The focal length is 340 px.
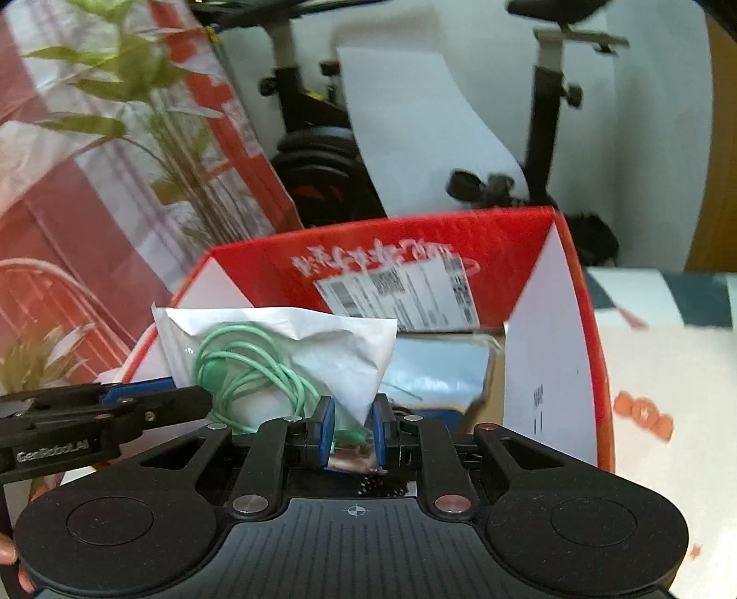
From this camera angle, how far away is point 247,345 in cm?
15.6

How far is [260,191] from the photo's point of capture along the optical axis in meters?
0.724

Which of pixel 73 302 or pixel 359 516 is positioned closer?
pixel 359 516

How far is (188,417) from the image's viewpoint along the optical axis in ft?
0.528

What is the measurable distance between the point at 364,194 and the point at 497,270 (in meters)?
0.657

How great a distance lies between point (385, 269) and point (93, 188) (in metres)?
0.480

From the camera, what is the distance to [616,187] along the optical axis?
78.3cm

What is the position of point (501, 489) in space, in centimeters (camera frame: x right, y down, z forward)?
(3.1, 3.5, 6.1)

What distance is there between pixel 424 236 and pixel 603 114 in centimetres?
94.3

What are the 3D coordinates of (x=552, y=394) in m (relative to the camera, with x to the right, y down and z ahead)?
(0.108, 0.039, 0.160)

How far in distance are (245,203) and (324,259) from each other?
50.6cm

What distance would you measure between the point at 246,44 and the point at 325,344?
1021 millimetres

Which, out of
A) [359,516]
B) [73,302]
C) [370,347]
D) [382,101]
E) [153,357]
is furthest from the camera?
[382,101]

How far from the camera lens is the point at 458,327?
0.959 ft

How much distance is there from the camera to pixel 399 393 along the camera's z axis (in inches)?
9.94

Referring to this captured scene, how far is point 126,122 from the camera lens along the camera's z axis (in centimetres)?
41.9

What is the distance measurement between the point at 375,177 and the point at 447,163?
165 mm

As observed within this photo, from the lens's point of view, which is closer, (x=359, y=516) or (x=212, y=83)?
(x=359, y=516)

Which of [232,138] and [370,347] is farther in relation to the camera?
[232,138]

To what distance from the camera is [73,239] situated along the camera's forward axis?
14.98 inches

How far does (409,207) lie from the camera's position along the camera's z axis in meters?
0.701

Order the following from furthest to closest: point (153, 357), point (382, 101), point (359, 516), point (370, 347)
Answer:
point (382, 101), point (153, 357), point (370, 347), point (359, 516)

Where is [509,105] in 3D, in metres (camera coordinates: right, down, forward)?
(0.437, -0.602, 0.743)
